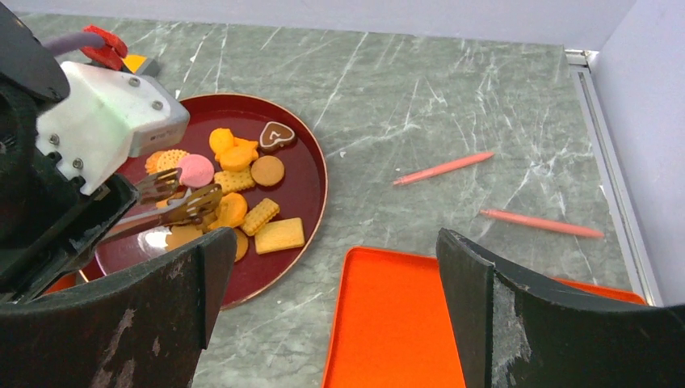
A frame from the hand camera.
Query: How much distance separates the camera from pixel column 415, row 32 in millimetres? No need to be exact.
Result: 585 mm
Query: Estimate the camera's range to pixel column 296, row 16. Measure in millimetres. No need to be exact.
Result: 585 mm
Query: depth from camera for pixel column 109, row 67
Measure in millimetres. No need to be exact.
Result: 198 mm
Query: Camera distance of pixel column 665, row 132 in millimetres? No need to be exact.
Result: 431 mm
Query: What is the distance between the camera and pixel column 601, row 134 in millimetres? No need to be exact.
Result: 505 mm
